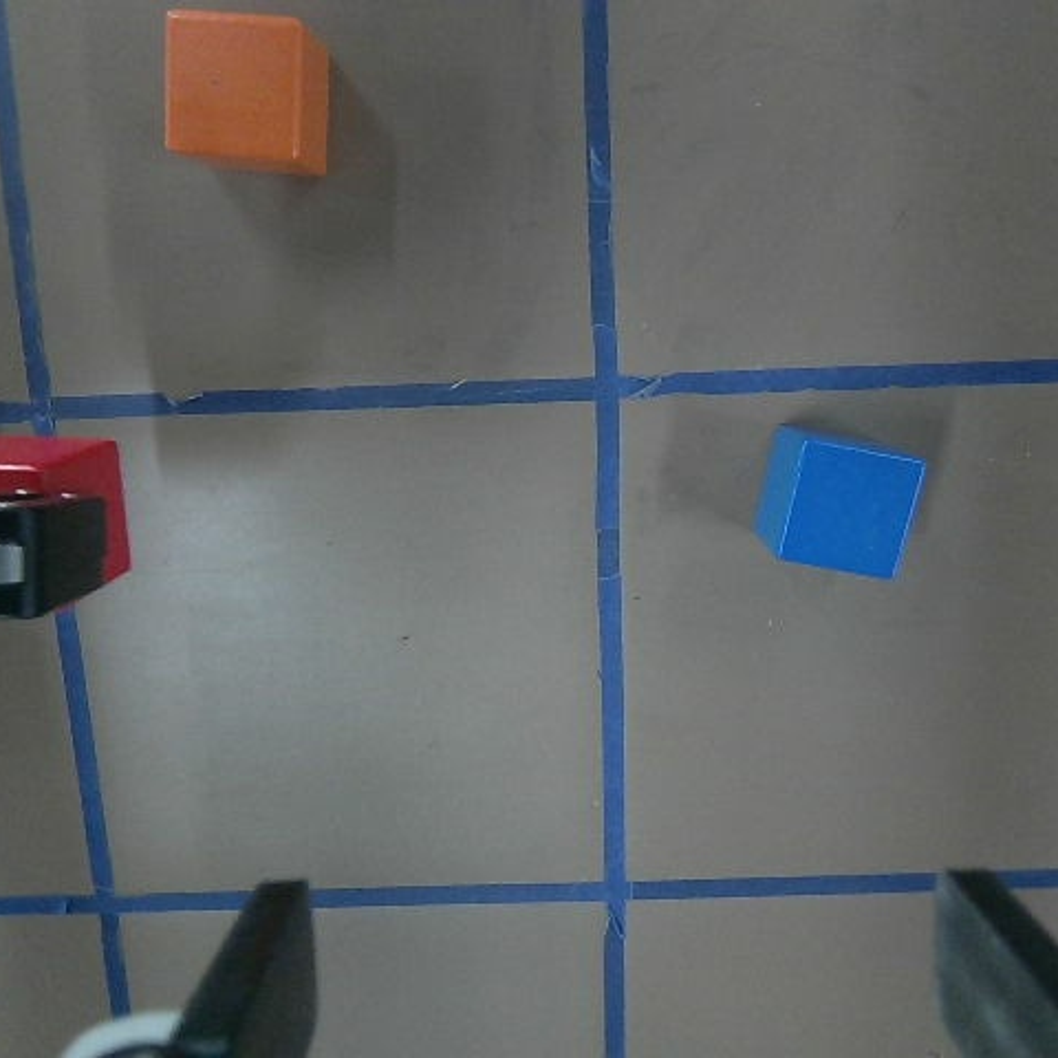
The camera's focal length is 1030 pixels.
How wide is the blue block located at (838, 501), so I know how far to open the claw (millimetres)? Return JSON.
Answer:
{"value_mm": 59}
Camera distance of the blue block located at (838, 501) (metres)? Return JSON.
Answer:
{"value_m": 0.397}
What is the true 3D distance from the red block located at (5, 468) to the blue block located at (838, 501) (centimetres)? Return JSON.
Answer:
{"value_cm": 29.1}
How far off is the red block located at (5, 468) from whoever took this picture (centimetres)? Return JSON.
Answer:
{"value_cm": 31.3}
